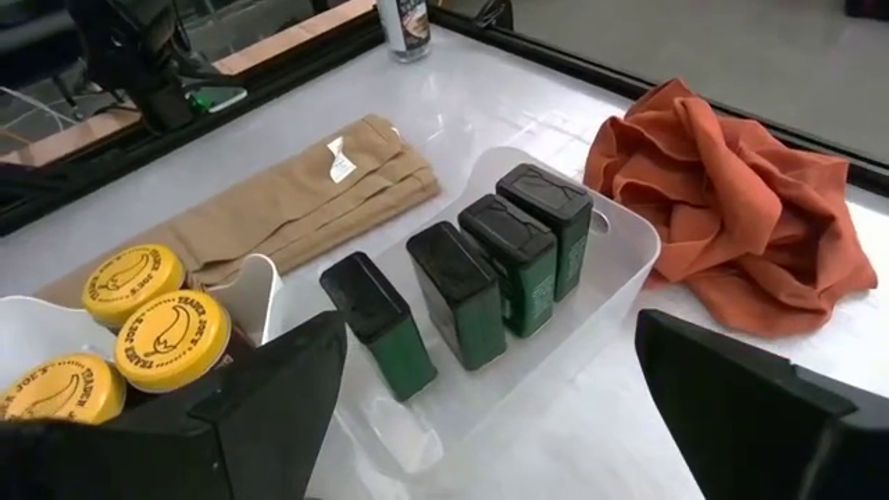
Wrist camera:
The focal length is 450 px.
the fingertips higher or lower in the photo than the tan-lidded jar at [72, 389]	higher
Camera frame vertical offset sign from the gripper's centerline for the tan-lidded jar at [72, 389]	down
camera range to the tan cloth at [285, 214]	41.7 cm
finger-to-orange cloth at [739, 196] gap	25.6 cm
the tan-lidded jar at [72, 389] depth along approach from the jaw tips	6.6 cm
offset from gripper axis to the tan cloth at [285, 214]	16.5 cm left, then 5.8 cm down
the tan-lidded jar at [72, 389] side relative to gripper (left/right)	left
